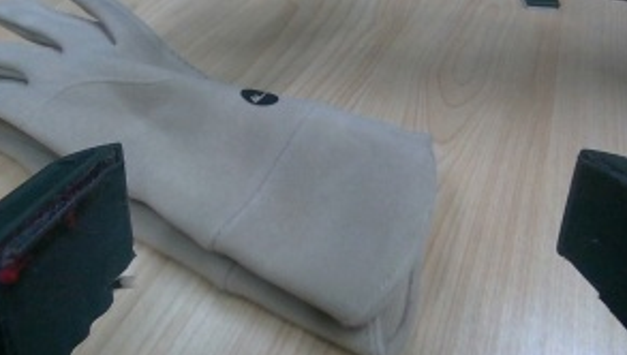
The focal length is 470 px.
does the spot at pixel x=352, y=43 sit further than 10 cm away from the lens Yes.
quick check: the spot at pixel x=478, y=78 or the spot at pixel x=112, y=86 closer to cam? spot at pixel x=112, y=86
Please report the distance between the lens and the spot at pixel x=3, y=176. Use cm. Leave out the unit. 20.1
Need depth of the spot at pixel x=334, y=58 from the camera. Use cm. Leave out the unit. 26.5
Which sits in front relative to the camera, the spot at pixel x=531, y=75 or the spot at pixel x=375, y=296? spot at pixel x=375, y=296
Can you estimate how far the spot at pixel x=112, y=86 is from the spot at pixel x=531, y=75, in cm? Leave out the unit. 21.3
